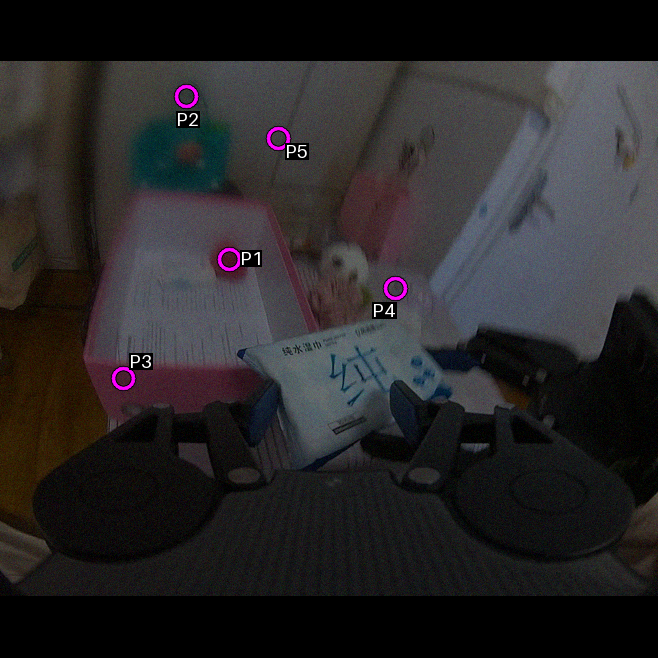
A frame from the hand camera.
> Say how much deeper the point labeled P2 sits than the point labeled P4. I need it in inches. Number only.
5.1
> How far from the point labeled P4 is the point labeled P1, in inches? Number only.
12.9
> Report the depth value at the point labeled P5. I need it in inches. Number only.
39.6
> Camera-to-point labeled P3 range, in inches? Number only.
7.5
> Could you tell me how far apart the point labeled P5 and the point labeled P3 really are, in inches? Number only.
42.5
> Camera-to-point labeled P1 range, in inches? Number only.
16.8
